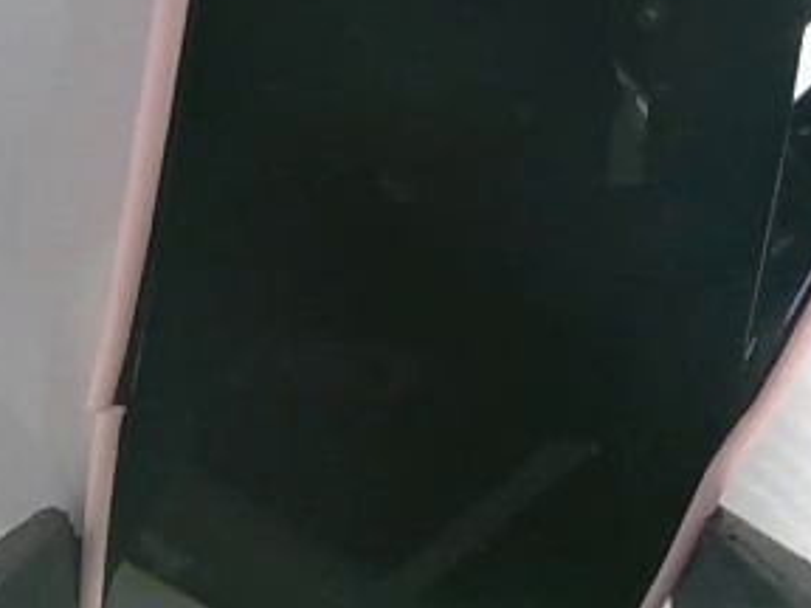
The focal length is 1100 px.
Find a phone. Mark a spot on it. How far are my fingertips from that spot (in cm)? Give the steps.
Where the fingertips would meet: at (381, 527), depth ≈ 14.9 cm
Phone: at (530, 136), depth ≈ 10.8 cm
Forward = object depth − fingertip depth = 10.8 − 14.9 = -4.1 cm
Right of the fingertips ≈ 1.5 cm
Down from the fingertips ≈ -4.3 cm
Distance = √(forward² + right² + down²) = √((-4.1)² + 1.5² + (-4.3)²) = 6.1 cm
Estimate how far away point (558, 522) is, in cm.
13.7
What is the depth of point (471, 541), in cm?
13.8
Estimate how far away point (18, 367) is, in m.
0.133
